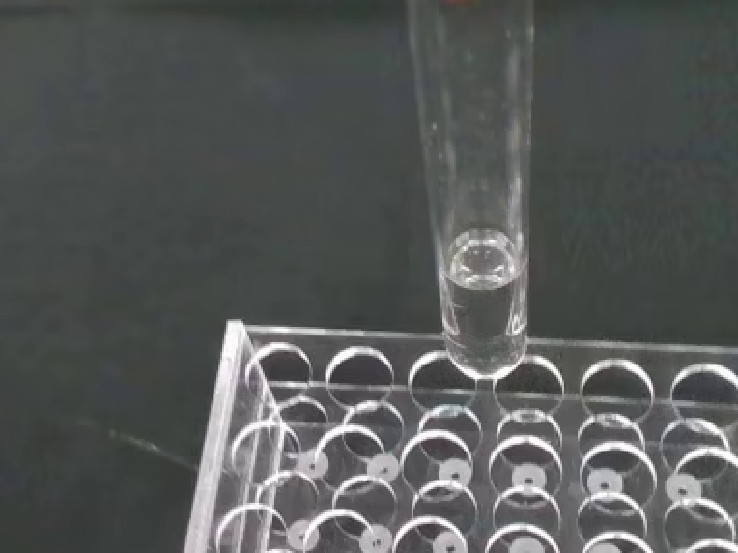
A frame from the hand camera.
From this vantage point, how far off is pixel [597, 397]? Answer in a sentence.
It's about 0.406 metres away.
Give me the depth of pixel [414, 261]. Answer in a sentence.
Pixel [414, 261] sits about 0.445 metres away.
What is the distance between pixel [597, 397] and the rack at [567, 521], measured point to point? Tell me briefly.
Around 0.045 metres, point to point.
